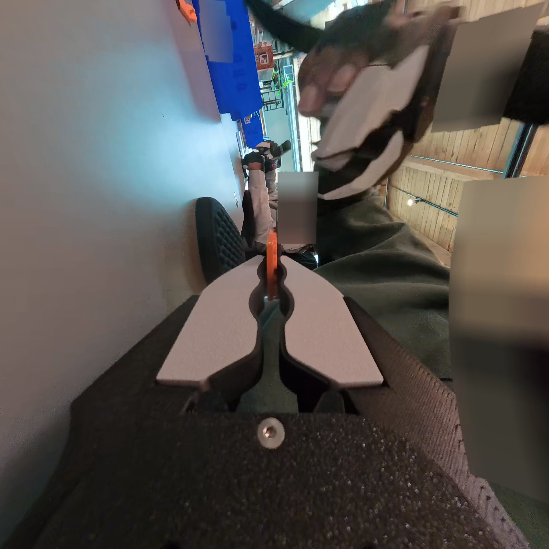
Prompt: What's the depth to the point at <255, 82>? Tell me briefly.
Response: It's 50.4 cm away.

Prompt: What's the camera depth reading for the point at <381, 390>? Tell me briefly.
Response: Looks like 6.2 cm.

Prompt: At what distance from the camera does the point at <536, 75> appear? Tell me briefly.
Response: It's roughly 14.0 cm from the lens.

Prompt: How far is the point at <209, 123> located from the point at <381, 390>? Tell me briefly.
Response: 46.5 cm or so.

Prompt: If you measured from the camera, would the point at <457, 150> or the point at <390, 126> be closer? Tell me briefly.
Response: I'd say the point at <390, 126>.

Prompt: Range to the point at <431, 10>? Tell me briefly.
Response: Estimated at 13.1 cm.

Prompt: Looking at this photo, what's the depth of the point at <209, 123>? Tell me briefly.
Response: 39.6 cm or so.

Prompt: Can you measure the point at <431, 10> to the point at <390, 126>? Tell me briefly.
Response: Straight line: 5.6 cm.

